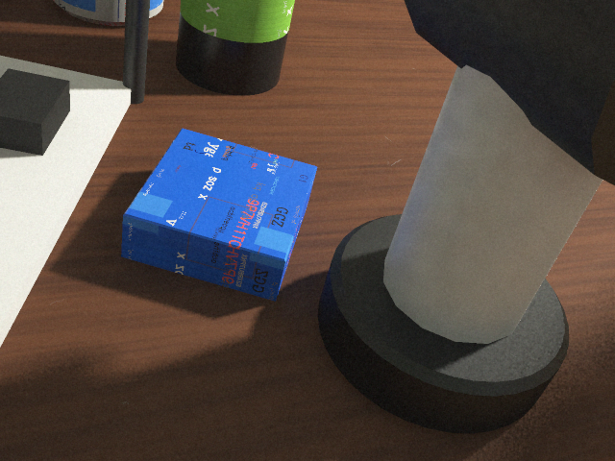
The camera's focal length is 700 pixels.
the block at (32, 110) camera distance:
14.5 in
Distance (the block at (32, 110), the surface at (130, 450)):
7.7 in
distance the surface at (71, 277) to the box at (219, 213):
3.0 in
more distant: the box at (219, 213) or the surface at (557, 201):
the box at (219, 213)
range delta the surface at (597, 441) minus the surface at (130, 450):
2.0 in
estimated depth of the surface at (202, 320):
12.7 in
the surface at (71, 277) observed depth:
12.9 in
